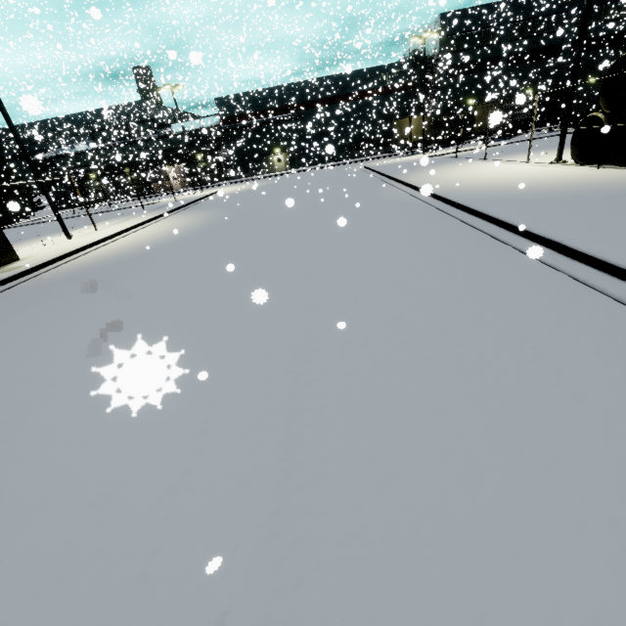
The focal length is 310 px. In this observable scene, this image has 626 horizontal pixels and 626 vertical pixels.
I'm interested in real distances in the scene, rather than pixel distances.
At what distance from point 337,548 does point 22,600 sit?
225 cm

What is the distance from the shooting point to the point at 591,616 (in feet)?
5.59

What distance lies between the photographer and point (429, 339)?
416cm

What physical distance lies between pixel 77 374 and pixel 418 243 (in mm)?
7490

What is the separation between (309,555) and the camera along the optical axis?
217cm

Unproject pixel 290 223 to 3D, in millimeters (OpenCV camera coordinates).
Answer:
(-931, -3626, 12680)

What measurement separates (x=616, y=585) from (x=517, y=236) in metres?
6.74

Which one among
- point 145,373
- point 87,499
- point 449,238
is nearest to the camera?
point 145,373

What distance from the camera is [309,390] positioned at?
3650 millimetres

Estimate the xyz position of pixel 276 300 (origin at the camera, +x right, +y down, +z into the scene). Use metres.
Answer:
(-0.72, -0.24, 6.10)

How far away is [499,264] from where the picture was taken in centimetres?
597

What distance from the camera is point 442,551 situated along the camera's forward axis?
207cm

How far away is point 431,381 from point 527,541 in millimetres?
1596

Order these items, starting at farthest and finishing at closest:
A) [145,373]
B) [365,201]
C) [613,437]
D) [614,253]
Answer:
1. [365,201]
2. [614,253]
3. [613,437]
4. [145,373]

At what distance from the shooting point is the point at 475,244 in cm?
717

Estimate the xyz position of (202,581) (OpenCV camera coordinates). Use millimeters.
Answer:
(-751, 1831, 2135)

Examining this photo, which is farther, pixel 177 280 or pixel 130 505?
pixel 177 280

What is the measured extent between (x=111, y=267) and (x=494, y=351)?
1173cm

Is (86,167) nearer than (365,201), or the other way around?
(365,201)

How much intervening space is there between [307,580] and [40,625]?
1783mm

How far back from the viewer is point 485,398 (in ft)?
10.3

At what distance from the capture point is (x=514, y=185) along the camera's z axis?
437 inches

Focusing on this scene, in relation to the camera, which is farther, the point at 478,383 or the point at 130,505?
the point at 478,383
